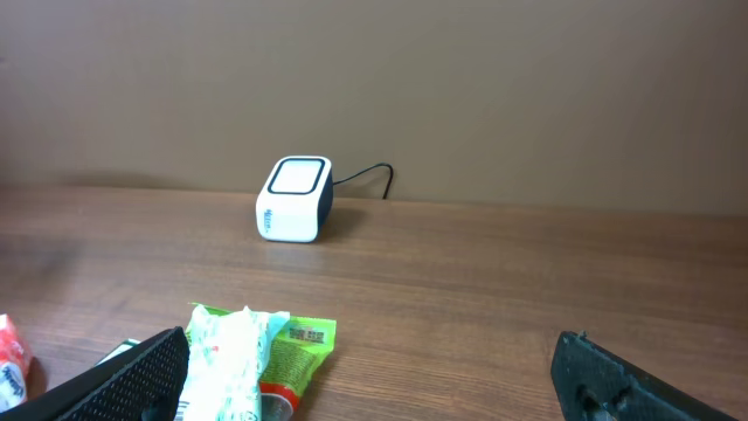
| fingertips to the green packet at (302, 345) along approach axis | 17cm. |
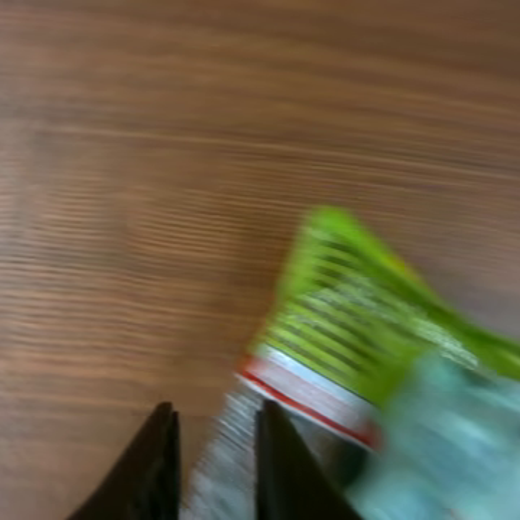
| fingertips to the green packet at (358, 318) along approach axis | 9cm. |
